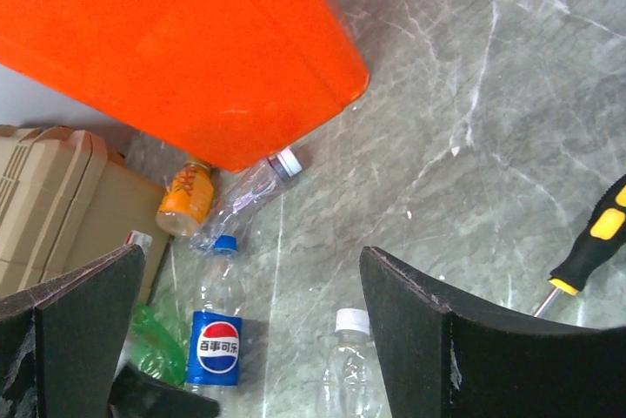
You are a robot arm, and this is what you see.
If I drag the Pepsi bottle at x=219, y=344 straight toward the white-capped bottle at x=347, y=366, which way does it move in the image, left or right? right
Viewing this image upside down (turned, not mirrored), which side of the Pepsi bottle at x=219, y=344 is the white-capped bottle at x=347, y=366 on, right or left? left
